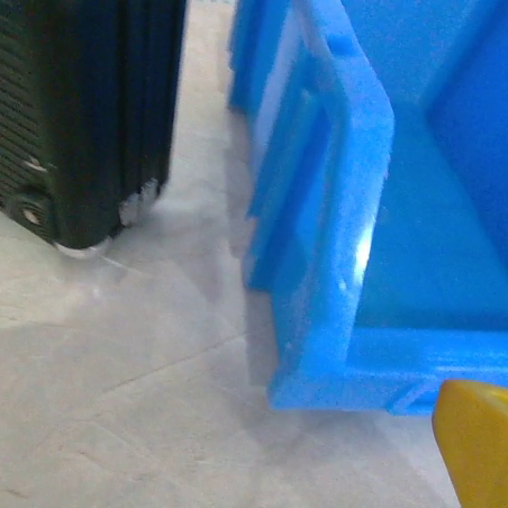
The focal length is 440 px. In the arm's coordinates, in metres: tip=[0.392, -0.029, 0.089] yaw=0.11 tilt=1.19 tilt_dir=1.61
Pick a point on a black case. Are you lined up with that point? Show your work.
Black case: pixel (28, 81)
Where the gripper would land if it went straight down: (178, 488)
Error right in the image ≈ -0.054 m
Error up in the image ≈ 0.077 m
Image right, in the arm's axes = (cos(yaw), sin(yaw)) = (cos(0.11), sin(0.11)) = (0.994, 0.110)
Image up, in the arm's axes = (-sin(yaw), cos(yaw)) = (-0.110, 0.994)
Move = error right × image right + error up × image up = -0.054 × (0.994, 0.110) + 0.077 × (-0.110, 0.994) = (-0.062, 0.071) m
Target = tip + move = (0.392, -0.029) + (-0.062, 0.071) = (0.330, 0.042) m
Length of the move = √((-0.062)² + 0.071²) = 0.094 m
Lined up (within 0.02 m)? 0.094 ≥ 0.02, so no
